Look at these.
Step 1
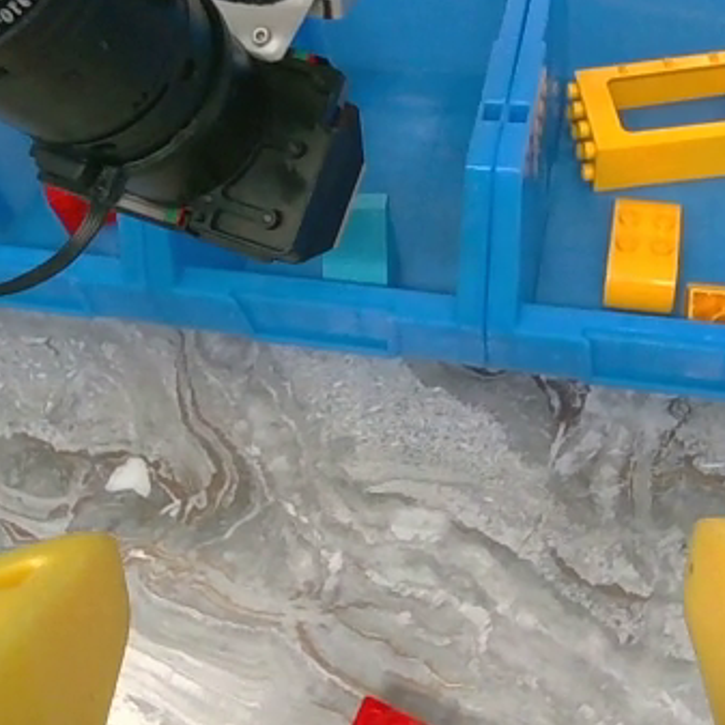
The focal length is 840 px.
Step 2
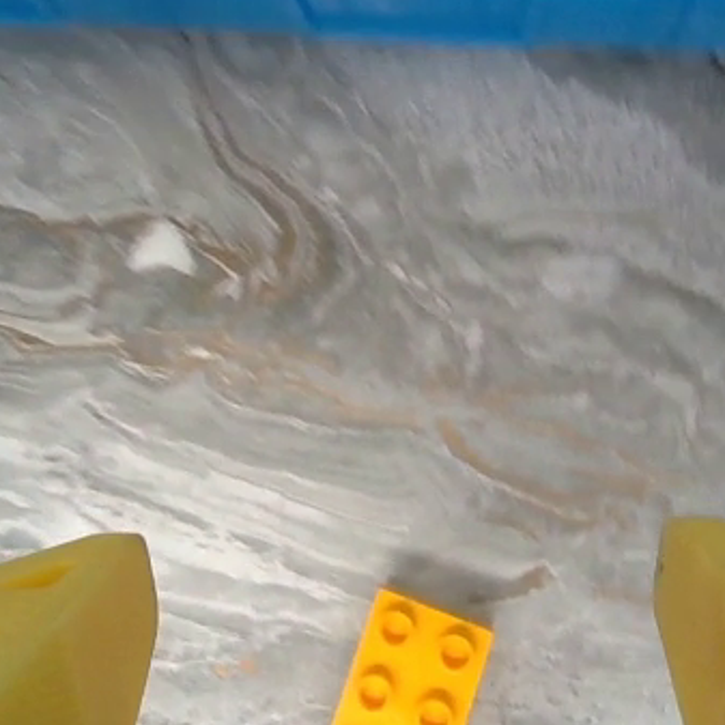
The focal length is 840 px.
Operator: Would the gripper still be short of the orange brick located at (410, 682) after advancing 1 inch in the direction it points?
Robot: yes
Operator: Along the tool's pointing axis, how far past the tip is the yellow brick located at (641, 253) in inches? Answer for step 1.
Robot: 11.2
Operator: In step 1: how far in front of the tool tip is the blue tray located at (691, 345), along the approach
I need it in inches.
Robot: 8.2
